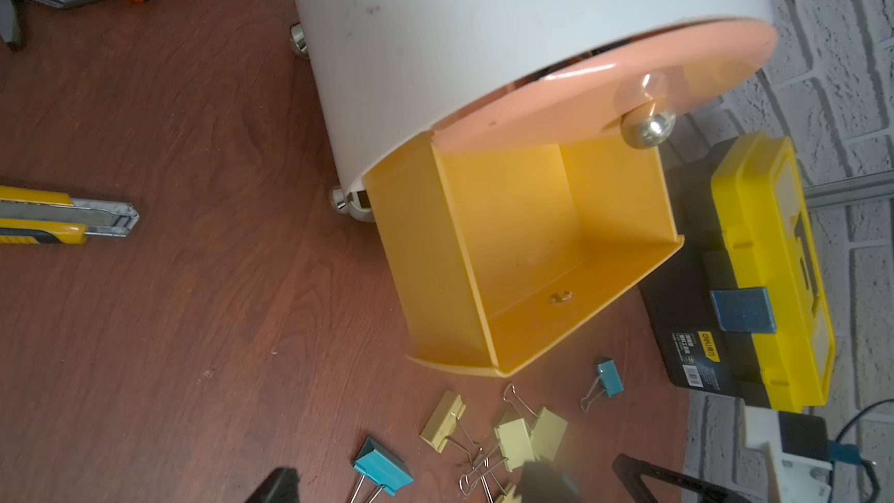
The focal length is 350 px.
Centring the yellow utility knife at pixel (11, 226) horizontally in the photo means moving it to the right.
compared to the blue clip at pixel (374, 464), the yellow utility knife at pixel (11, 226) is more to the left in this shot.
Camera depth of the yellow utility knife at pixel (11, 226) relative to the blue clip at pixel (374, 464): closer.
